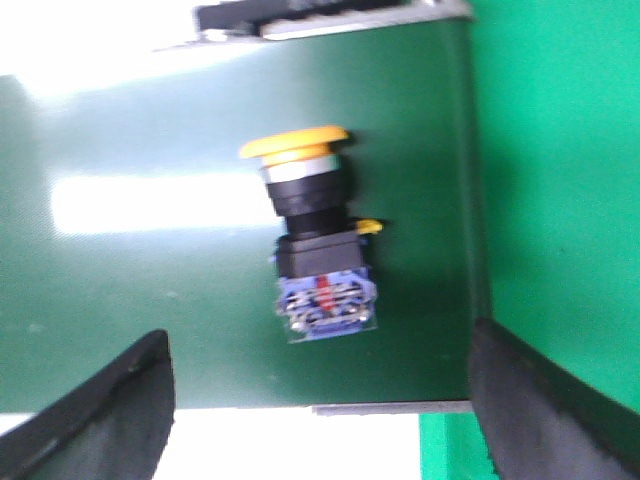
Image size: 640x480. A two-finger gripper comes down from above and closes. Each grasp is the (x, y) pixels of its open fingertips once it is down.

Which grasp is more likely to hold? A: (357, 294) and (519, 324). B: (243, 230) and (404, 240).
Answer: B

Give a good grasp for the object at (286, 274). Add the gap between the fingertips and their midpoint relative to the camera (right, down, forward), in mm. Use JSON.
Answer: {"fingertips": [[250, 246], [395, 206]], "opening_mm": 59, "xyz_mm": [2, -1, 192]}

